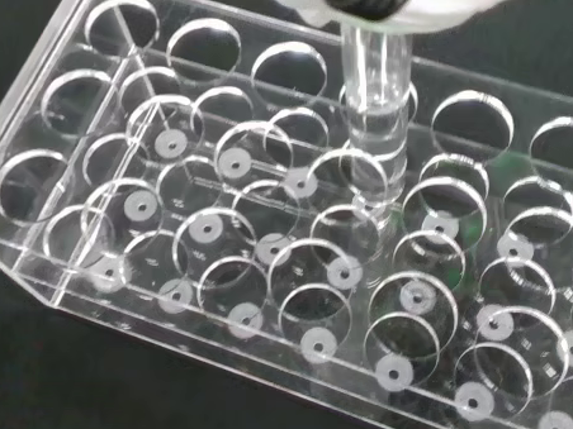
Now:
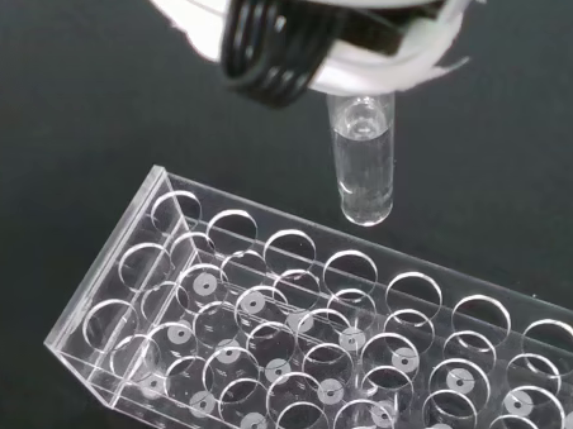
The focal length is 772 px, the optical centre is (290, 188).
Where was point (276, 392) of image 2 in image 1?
[277, 274]
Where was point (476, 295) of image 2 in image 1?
[562, 118]
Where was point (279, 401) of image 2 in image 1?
[281, 286]
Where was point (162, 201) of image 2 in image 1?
[100, 14]
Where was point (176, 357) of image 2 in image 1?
[137, 235]
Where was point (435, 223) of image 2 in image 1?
[469, 52]
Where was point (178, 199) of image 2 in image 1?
[122, 10]
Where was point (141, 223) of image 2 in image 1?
[71, 43]
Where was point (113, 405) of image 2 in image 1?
[56, 303]
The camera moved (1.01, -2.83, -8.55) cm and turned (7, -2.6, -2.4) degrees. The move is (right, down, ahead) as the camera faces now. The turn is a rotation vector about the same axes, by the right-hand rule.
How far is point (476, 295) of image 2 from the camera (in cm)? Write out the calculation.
Same point in image 1: (562, 118)
Lens distortion: small
Without the rotation = (562, 118) rotated by (-7, 2.6, 2.4) degrees = (602, 224)
Disparity in x = 602 - 476 = 126 px
Pixels from centre = 602 - 290 = 312 px
Depth = (focal length * move right - pixels from centre * move ahead) / disparity = (772 * 1.01 - 312 * (-8.55)) / 126 = (779.72 - (-2667.6)) / 126 = 3447.32 / 126 = 27.4 cm
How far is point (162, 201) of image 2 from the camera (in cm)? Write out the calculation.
Same point in image 1: (100, 14)
Lens distortion: small
Without the rotation = (100, 14) rotated by (-7, 2.6, 2.4) degrees = (145, 105)
Disparity in y = 105 - 201 = -96 px
Pixels from centre = 105 - 188 = -83 px
Depth = (focal length * move down - pixels from centre * move ahead) / disparity = (772 * (-2.83) - (-83) * (-8.55)) / (-96) = (-2184.76 - 709.65) / (-96) = -2894.41 / (-96) = 30.2 cm
